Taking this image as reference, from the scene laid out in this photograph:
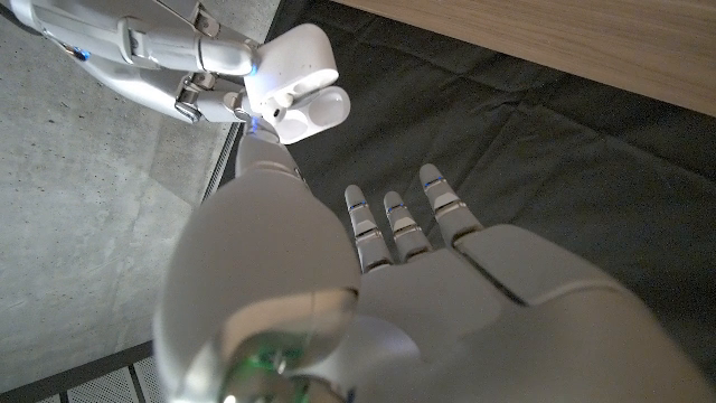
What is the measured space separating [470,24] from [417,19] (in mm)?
122

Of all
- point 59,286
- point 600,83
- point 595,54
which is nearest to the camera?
point 595,54

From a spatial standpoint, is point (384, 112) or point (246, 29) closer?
point (384, 112)

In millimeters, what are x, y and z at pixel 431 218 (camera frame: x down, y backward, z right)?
(22, -531, 168)

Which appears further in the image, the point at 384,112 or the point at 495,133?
the point at 384,112

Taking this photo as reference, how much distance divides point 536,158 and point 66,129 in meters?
1.101

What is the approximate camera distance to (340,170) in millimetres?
651

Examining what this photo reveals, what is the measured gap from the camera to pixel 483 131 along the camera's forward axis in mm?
471

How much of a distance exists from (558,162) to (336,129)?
0.471m

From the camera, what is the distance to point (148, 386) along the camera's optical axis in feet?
3.540

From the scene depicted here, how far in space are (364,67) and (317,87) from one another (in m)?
0.514

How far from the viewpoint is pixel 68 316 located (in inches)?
35.16

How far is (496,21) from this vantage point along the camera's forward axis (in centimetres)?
37.5

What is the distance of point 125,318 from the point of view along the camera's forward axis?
3.477 feet

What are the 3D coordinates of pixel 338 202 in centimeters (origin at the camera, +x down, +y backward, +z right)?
(-1.4, -65.8, -3.7)

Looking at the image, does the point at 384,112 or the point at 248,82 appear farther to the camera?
the point at 384,112

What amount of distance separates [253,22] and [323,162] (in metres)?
0.550

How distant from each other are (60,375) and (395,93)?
61.02 inches

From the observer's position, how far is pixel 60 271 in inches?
31.85

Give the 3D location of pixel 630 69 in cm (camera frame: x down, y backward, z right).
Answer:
(-16.2, -31.8, 35.5)

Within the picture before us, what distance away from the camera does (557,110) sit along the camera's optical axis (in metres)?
0.410

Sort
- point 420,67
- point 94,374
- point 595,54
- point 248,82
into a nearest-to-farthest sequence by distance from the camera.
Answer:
point 248,82, point 595,54, point 420,67, point 94,374

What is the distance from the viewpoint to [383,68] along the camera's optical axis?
578 mm
